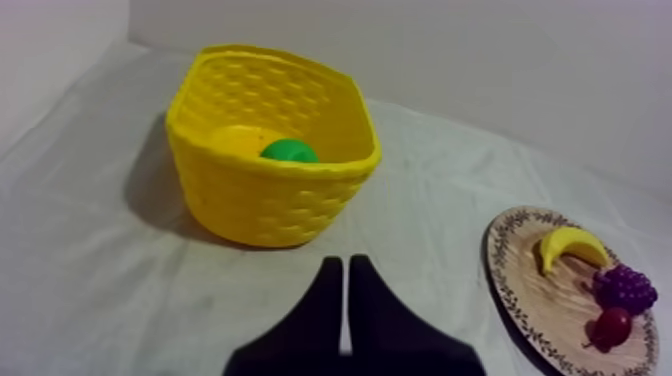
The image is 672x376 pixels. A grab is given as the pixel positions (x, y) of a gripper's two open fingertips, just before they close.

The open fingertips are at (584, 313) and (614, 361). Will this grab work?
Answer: No

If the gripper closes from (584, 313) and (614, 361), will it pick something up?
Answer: No

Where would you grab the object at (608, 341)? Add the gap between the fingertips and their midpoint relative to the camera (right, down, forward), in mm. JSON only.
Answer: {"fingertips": [[586, 320], [628, 344]], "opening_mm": 83, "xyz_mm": [340, 176, 369]}

